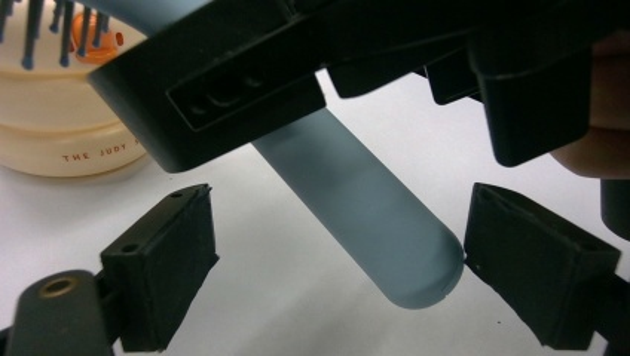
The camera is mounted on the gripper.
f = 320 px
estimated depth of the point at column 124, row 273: 6.6 centimetres.
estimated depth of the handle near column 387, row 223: 10.2 centimetres.
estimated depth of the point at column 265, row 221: 20.2 centimetres.
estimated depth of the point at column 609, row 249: 6.4 centimetres.
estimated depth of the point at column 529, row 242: 7.4 centimetres.
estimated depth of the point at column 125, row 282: 6.7 centimetres.
